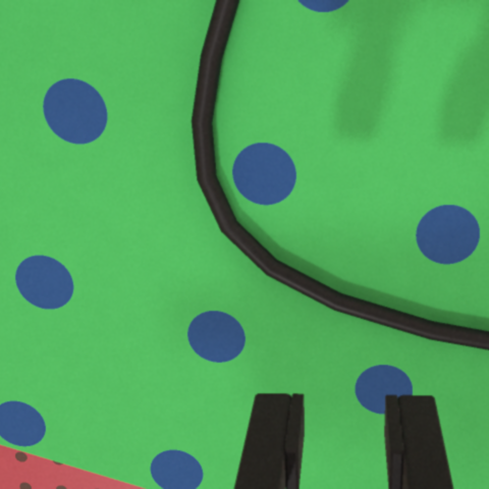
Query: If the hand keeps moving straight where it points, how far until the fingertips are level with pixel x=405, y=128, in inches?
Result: Around 2.3 in
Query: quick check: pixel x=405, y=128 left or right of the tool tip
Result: Right
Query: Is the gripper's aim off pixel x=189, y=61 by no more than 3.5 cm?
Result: No
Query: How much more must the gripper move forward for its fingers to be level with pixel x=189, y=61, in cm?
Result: Around 6.1 cm
